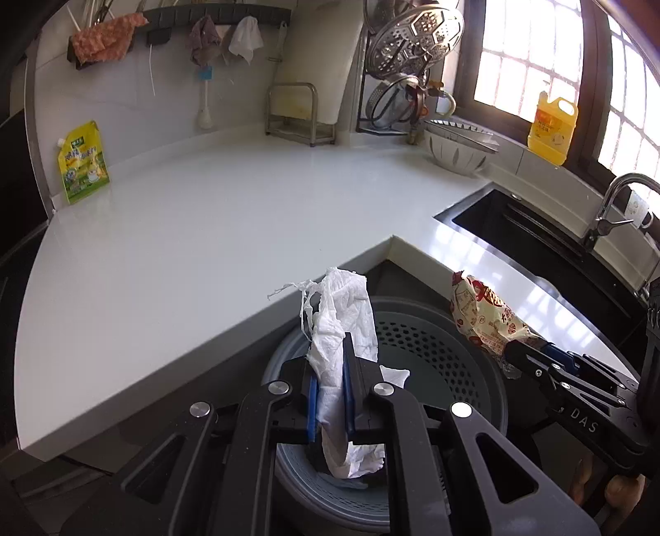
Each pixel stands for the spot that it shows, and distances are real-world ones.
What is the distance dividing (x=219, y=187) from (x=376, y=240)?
10.44 inches

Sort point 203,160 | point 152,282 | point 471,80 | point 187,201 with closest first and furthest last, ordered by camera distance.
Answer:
point 152,282 → point 187,201 → point 203,160 → point 471,80

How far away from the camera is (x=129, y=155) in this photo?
1.392 ft

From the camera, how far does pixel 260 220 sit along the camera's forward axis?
0.292 meters

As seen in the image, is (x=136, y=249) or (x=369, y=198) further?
(x=369, y=198)

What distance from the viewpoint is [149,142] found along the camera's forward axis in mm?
448

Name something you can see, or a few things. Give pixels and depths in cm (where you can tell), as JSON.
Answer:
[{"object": "green-yellow pouch", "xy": [82, 163]}, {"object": "white L-shaped counter", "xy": [206, 230], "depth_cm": 27.0}, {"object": "faucet", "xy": [603, 226]}, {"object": "metal rack", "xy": [299, 115], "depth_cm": 55.2}, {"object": "crumpled white paper towel", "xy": [344, 322]}, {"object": "grey perforated trash bin", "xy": [437, 354], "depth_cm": 31.4}]

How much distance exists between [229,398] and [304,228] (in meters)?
0.210

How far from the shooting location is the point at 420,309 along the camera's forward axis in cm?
29.6

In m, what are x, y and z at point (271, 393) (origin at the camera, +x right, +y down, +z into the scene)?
(-0.019, 0.038, 0.073)

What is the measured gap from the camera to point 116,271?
20.6cm

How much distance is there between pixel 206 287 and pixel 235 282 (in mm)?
28

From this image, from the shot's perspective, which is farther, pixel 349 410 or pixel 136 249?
pixel 136 249

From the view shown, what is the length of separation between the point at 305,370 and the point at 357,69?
66.2 cm

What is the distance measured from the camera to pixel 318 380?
3.46 inches

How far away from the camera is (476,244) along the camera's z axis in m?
0.303

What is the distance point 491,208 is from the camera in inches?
22.40

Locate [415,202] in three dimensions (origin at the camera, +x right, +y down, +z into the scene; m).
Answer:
(0.135, -0.117, 0.375)
